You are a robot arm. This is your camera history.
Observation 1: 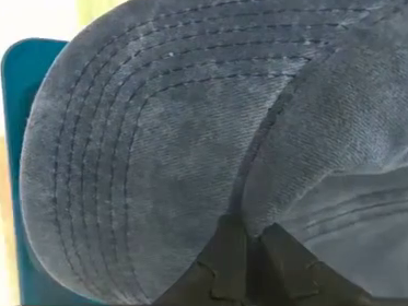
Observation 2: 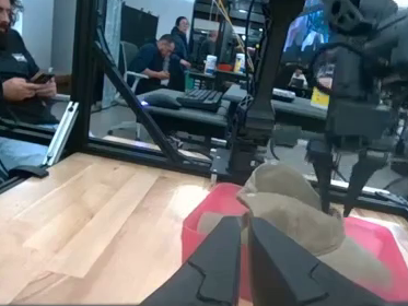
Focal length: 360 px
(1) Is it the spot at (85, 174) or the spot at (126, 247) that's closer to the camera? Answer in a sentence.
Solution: Between the spot at (85, 174) and the spot at (126, 247), the one more in the foreground is the spot at (126, 247).
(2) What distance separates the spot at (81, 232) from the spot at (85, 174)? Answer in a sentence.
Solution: In the real scene, the spot at (81, 232) and the spot at (85, 174) are separated by 22.1cm, point to point.
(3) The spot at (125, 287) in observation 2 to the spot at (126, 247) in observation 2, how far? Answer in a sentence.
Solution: distance from the spot at (125, 287) in observation 2 to the spot at (126, 247) in observation 2 is roughly 8.4cm
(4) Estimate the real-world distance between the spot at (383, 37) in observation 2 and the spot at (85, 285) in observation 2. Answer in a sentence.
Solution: The actual distance between the spot at (383, 37) in observation 2 and the spot at (85, 285) in observation 2 is close to 41.2cm.
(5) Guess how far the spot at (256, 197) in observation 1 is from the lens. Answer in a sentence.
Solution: The spot at (256, 197) in observation 1 appears at a camera distance of 10.1cm.
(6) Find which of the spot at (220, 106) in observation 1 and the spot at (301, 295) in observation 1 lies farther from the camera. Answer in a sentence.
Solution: Seen from the camera, of the spot at (220, 106) in observation 1 and the spot at (301, 295) in observation 1 the further one is the spot at (220, 106) in observation 1.
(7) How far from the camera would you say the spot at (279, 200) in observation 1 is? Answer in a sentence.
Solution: The spot at (279, 200) in observation 1 is at a depth of 9.8cm.
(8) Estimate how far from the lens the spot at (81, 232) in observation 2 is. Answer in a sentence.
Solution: Measured from the camera, the spot at (81, 232) in observation 2 is 47.3cm away.
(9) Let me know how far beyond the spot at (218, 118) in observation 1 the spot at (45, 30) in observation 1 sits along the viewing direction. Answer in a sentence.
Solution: From the viewpoint, the spot at (45, 30) in observation 1 is farther than the spot at (218, 118) in observation 1 by approximately 15.3cm.
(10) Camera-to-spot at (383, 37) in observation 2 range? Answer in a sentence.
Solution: By my estimate, the spot at (383, 37) in observation 2 is 37.5cm from the camera.
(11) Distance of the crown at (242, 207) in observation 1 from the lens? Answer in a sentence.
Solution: The crown at (242, 207) in observation 1 has a depth from the camera of 10.3cm.
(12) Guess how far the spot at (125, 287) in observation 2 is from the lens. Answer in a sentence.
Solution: The range from the camera to the spot at (125, 287) in observation 2 is 37.6cm.
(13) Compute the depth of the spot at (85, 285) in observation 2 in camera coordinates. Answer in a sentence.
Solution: The distance between the lens and the spot at (85, 285) in observation 2 is 37.0cm.
